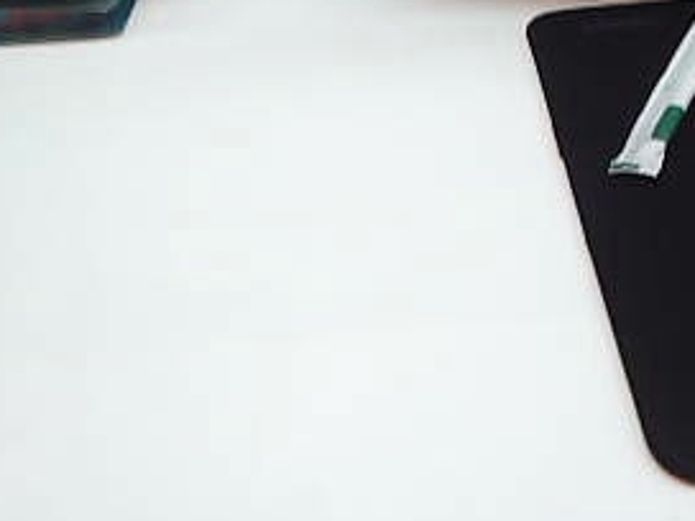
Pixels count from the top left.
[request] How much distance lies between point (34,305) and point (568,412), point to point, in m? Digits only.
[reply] 0.19
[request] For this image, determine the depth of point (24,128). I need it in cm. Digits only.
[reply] 52
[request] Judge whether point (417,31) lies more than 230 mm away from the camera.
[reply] yes
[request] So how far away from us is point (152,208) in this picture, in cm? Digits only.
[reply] 46
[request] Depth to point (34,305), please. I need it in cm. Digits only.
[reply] 41
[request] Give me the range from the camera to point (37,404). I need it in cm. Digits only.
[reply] 37
